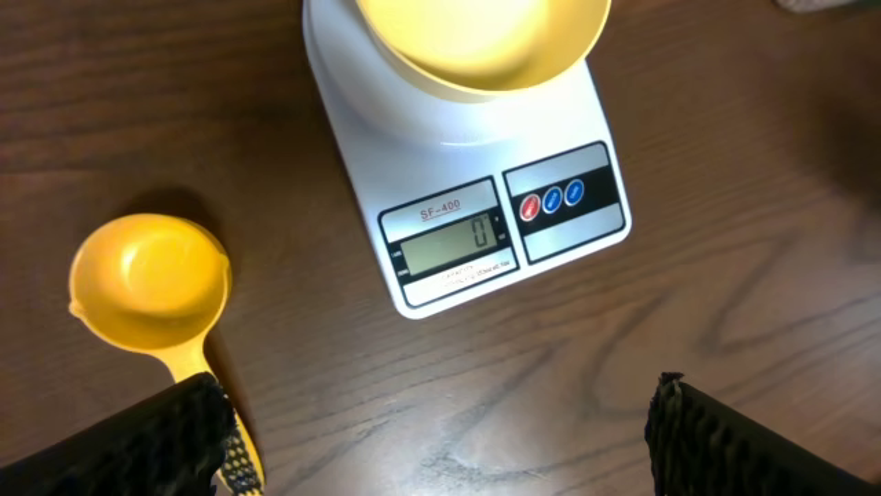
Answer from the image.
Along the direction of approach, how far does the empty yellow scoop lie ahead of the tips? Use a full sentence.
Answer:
To be level with the empty yellow scoop, the gripper must still advance 124 millimeters.
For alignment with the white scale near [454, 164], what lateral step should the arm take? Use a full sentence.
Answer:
Relative to the jaws, the side-to-side position of the white scale is 6 millimeters to the right.
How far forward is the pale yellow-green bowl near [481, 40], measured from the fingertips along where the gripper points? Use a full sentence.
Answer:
The gripper's remaining advance to be level with the pale yellow-green bowl is 184 millimeters.
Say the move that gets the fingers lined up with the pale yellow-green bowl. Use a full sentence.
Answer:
The gripper is lined up with the pale yellow-green bowl once it moves 19 millimeters to the right and 67 millimeters up.
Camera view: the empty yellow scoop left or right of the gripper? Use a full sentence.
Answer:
Horizontally, the empty yellow scoop is offset from the gripper to the left.
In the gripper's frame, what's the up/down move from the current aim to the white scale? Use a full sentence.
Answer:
For the arm to point straight at the white scale, its up/down shift in the gripper's own frame is 6 millimeters up.
